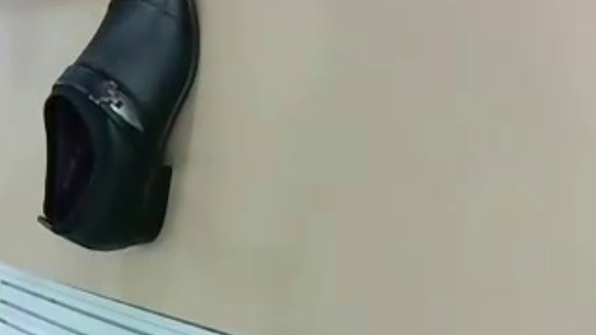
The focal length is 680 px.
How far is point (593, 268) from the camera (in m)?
0.350
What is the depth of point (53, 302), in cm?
92.3
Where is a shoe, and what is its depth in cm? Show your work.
Location: (111, 109)
Edges: (60, 77), (182, 104)
Span in pixels = sqrt((182 - 60)**2 + (104 - 77)**2) = 125 px
True span ~ 10.3 cm
Depth = focal length * true span / span in pixels = 680 * 10.3 / 125 = 56.0 cm
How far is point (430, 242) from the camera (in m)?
0.422
